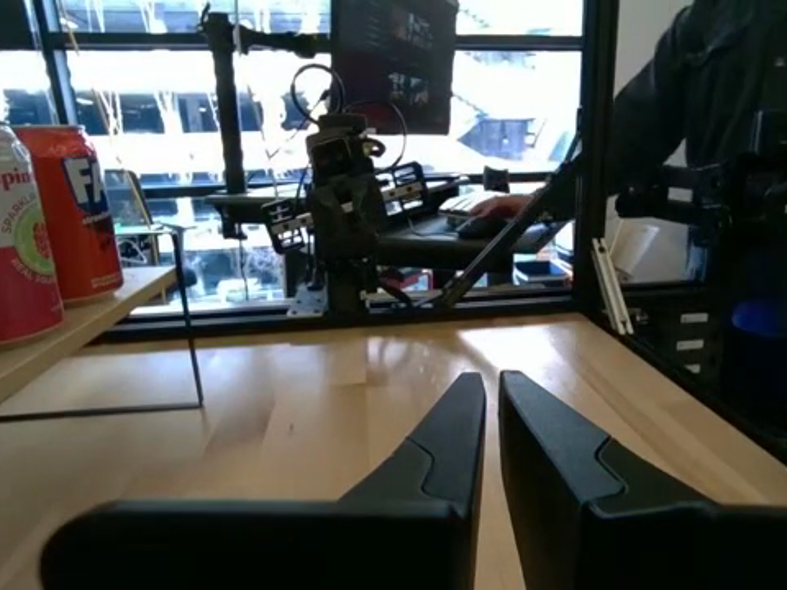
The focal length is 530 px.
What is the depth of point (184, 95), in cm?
248.1
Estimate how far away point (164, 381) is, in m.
0.596
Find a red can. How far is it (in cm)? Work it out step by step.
Location: (68, 174)
Edge pixels: (50, 127), (99, 296)
Size in pixels = √((99 - 50)² + (296 - 127)²) = 176 px
Physical size ≈ 11.7 cm
Distance from the camera = focal length · physical size / size in pixels = 530 · 11.7 / 176 = 35.2 cm
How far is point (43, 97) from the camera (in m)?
2.351
